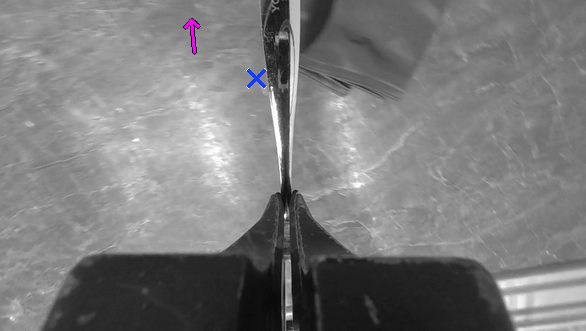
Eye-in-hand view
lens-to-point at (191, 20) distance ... 18.8 cm.
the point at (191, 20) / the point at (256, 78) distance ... 5.3 cm.
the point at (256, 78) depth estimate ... 20.2 cm.
